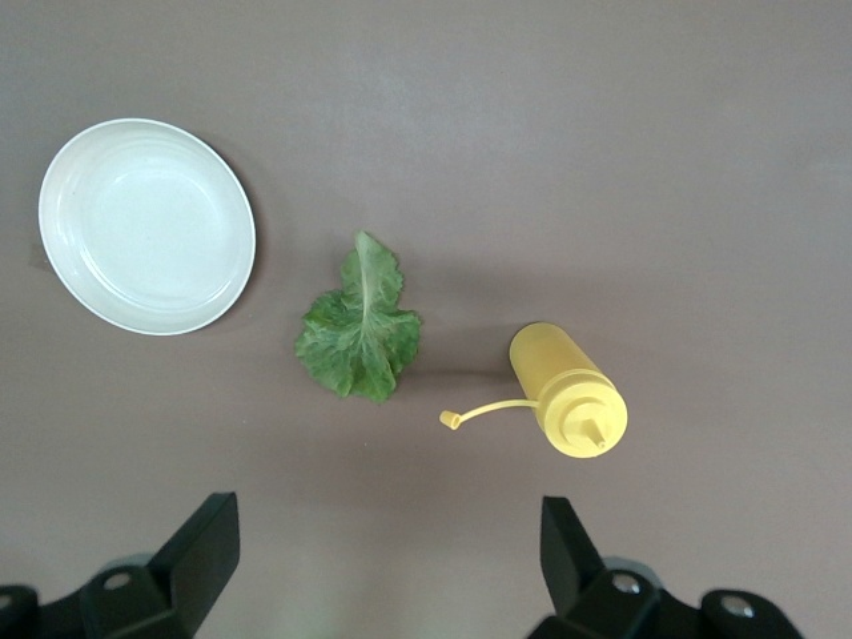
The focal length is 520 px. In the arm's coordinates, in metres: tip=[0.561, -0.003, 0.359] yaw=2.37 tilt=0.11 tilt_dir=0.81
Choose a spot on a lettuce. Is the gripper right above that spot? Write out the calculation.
Lettuce: pixel (356, 342)
Spot straight below the gripper: (414, 298)
Error right in the image ~ -0.057 m
Error up in the image ~ -0.040 m
Image right, in the arm's axes = (cos(yaw), sin(yaw)) = (cos(2.37), sin(2.37)) = (-0.717, 0.697)
Image up, in the arm's axes = (-sin(yaw), cos(yaw)) = (-0.697, -0.717)
Move = error right * image right + error up * image up = -0.057 * (-0.717, 0.697) + (-0.040) * (-0.697, -0.717) = (0.069, -0.011) m
New position = tip + move = (0.561, -0.003) + (0.069, -0.011) = (0.630, -0.014) m
Length of the move = sqrt(0.069**2 + (-0.011)**2) = 0.070 m
Lined up (within 0.02 m)? 0.070 >= 0.02, so no
